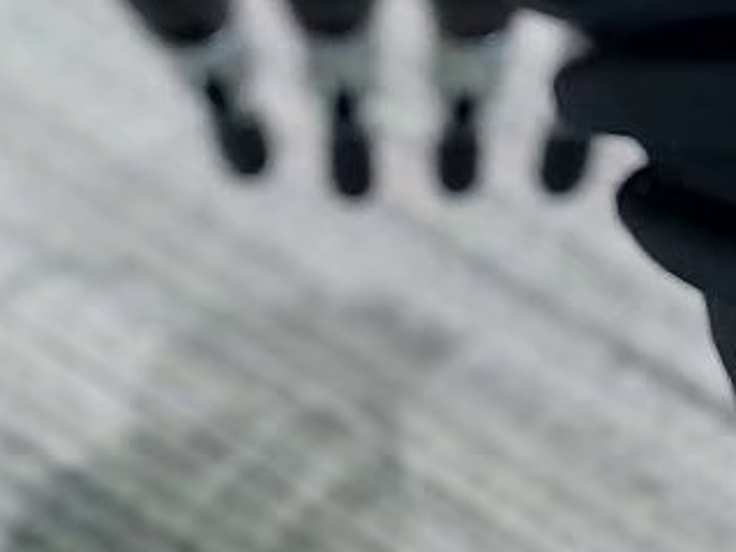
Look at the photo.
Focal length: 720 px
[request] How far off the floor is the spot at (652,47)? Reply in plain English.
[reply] It's 19.4 cm up.
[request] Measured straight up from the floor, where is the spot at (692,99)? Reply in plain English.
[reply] Its height is 19.4 cm.
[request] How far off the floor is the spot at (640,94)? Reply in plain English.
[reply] Its height is 19.1 cm.
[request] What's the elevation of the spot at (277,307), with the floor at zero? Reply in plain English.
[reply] It's 0.0 cm up.
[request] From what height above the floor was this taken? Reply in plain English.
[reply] It's 23.8 cm up.
